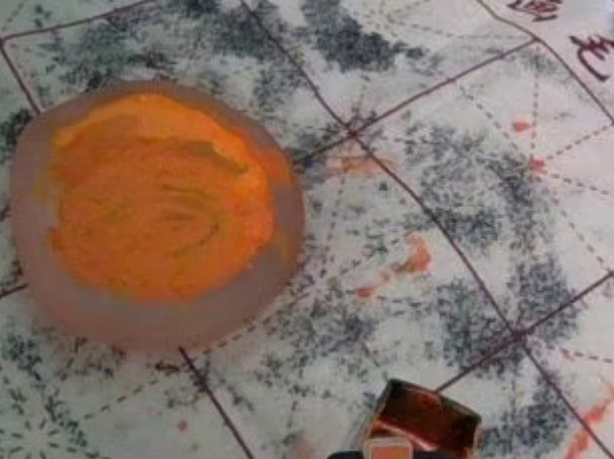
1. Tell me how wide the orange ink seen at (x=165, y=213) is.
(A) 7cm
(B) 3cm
(A) 7cm
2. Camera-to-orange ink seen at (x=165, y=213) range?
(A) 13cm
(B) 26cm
(B) 26cm
